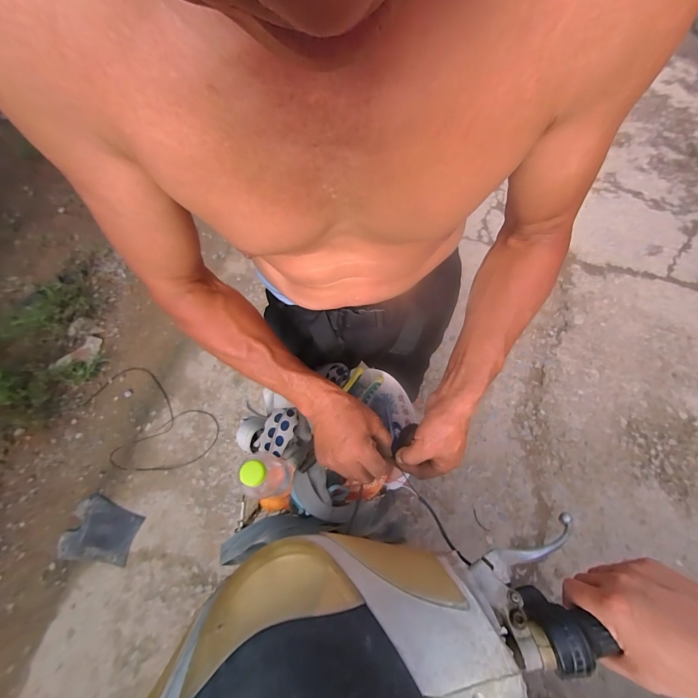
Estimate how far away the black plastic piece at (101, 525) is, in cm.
123.2
